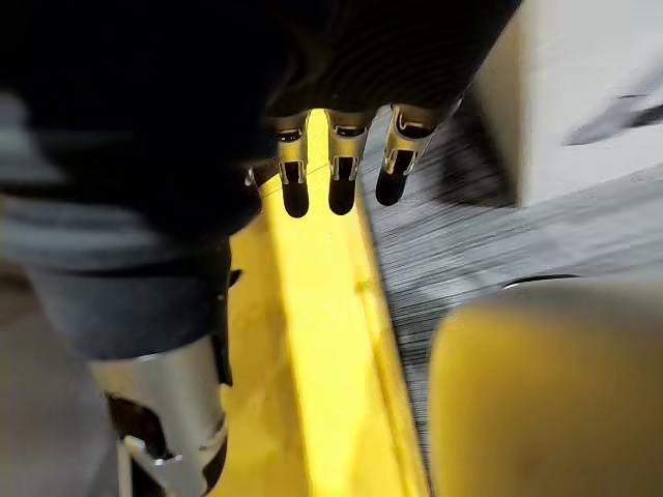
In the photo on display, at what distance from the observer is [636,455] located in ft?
0.36

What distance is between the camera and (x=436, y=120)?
96mm

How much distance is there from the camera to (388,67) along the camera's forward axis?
63 mm

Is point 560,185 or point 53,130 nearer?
point 53,130

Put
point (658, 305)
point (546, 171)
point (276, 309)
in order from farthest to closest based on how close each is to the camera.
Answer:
point (276, 309), point (546, 171), point (658, 305)

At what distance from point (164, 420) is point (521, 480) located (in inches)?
5.95

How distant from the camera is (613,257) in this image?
0.43 m

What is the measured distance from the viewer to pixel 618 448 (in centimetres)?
11.2

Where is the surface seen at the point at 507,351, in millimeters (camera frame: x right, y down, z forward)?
(88, 43, 148)

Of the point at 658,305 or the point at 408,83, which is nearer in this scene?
the point at 408,83

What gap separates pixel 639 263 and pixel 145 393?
0.59 m

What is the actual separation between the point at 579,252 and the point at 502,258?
9.9 centimetres

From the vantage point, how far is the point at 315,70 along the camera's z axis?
0.06 meters

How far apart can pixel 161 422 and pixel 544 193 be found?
0.54 metres

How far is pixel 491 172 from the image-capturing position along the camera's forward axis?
0.54 m

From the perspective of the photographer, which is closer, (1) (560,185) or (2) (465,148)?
(1) (560,185)

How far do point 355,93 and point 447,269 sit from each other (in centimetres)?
53.8

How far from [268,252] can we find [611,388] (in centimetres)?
43.3

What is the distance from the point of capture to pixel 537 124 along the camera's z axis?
27.9 cm

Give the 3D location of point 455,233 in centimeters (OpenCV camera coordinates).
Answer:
(24.0, -4.8, 56.0)

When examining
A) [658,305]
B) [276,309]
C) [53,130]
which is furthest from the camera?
[276,309]

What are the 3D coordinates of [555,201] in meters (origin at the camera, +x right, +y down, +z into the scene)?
(0.362, -0.091, 0.480)

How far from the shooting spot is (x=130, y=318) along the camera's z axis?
2.35 inches
